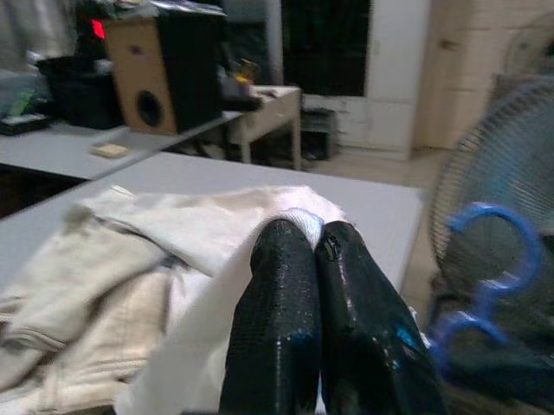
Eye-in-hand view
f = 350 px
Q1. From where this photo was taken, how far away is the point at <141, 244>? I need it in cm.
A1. About 40.2 cm from the camera.

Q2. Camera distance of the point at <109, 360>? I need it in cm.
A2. Roughly 29.1 cm from the viewpoint.

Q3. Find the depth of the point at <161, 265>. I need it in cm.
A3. The camera is 39.3 cm from the point at <161, 265>.

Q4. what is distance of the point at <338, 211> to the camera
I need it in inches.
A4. Roughly 22.7 in.

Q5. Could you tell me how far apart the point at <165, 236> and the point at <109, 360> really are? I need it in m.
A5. The distance is about 0.154 m.

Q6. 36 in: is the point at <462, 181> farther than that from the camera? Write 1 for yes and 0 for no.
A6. 0

